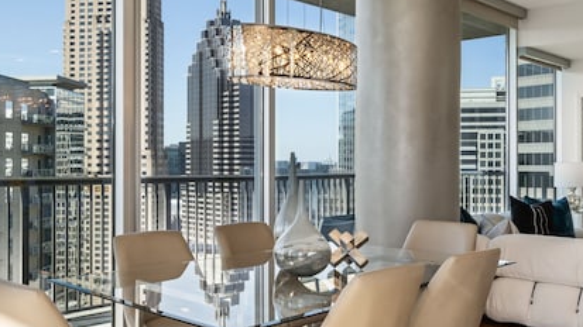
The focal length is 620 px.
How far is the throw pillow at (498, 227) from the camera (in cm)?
519.5
